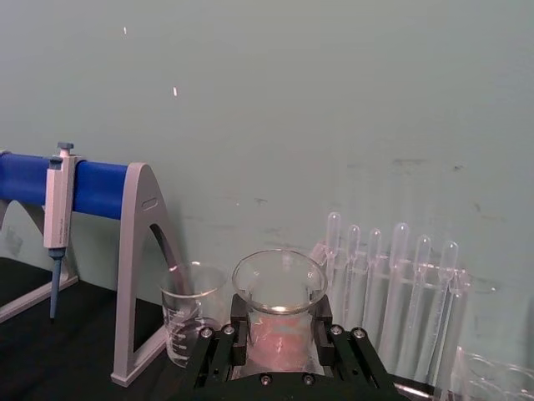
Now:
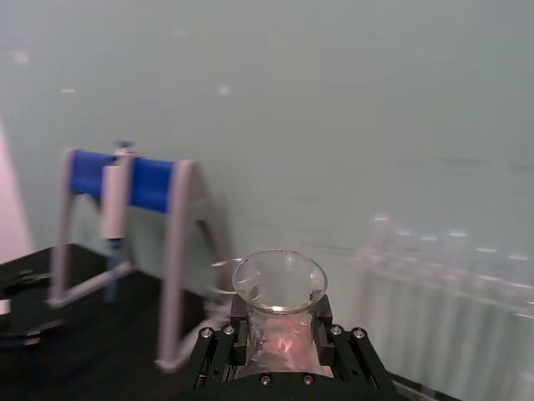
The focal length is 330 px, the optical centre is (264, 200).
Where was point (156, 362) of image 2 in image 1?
[113, 375]
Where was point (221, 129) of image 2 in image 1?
[172, 130]
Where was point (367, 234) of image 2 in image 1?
[321, 231]
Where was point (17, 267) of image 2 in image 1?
out of view
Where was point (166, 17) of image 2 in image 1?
[109, 12]
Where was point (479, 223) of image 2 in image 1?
[419, 216]
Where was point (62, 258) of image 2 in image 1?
out of view
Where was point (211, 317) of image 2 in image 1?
[168, 323]
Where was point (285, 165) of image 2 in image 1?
[240, 167]
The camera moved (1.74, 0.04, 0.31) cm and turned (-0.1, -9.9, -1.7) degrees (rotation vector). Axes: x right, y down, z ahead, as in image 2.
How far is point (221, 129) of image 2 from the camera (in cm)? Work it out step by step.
Same point in image 1: (172, 130)
Lens distortion: small
With the camera's turn undone = (172, 130) rotated by (0.1, 9.9, 1.7) degrees = (233, 130)
Shift in x = 233 - 221 = 12 px
Pixels from centre = 233 - 264 = -31 px
Depth = (focal length * move right - pixels from centre * move ahead) / shift = (330 * 1.74 - (-31) * 0.31) / 12 = (574.2 - (-9.61)) / 12 = 583.81 / 12 = 48.7 cm
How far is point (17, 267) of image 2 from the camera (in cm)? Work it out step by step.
Same point in image 1: out of view, so can't triangulate
Depth: about 70.9 cm
